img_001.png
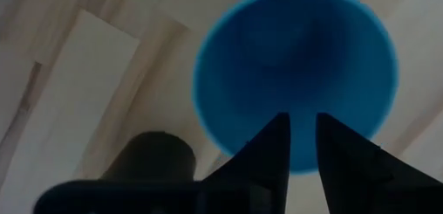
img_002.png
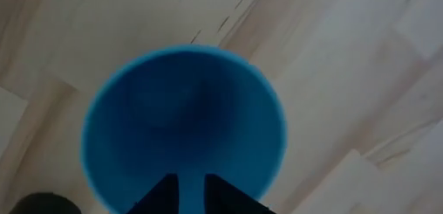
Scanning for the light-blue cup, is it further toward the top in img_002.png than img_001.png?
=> no
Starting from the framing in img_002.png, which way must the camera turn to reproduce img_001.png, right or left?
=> left
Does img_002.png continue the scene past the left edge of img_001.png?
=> no
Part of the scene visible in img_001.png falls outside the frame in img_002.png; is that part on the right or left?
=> left
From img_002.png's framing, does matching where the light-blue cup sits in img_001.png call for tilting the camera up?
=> no
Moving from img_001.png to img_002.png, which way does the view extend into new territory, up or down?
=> up
